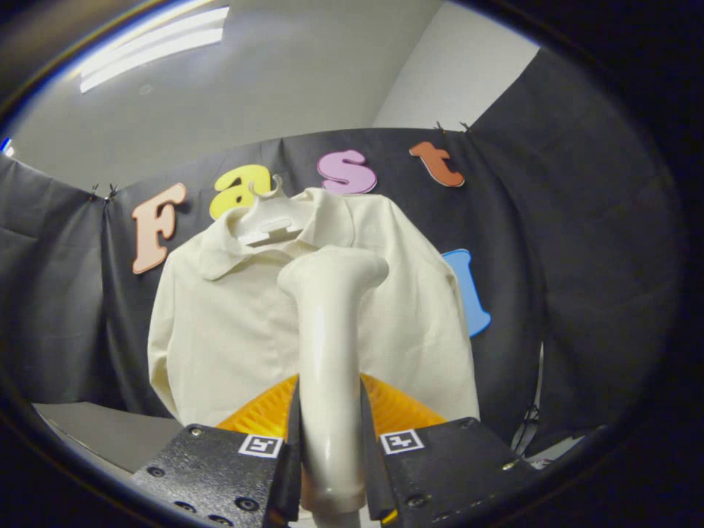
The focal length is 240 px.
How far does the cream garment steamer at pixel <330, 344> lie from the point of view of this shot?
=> Roughly 4.8 in
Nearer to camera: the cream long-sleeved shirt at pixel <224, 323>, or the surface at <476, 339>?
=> The cream long-sleeved shirt at pixel <224, 323>
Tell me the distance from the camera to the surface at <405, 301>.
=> Roughly 11.9 in
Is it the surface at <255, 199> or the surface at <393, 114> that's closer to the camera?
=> The surface at <255, 199>
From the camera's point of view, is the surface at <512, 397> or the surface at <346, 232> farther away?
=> The surface at <512, 397>
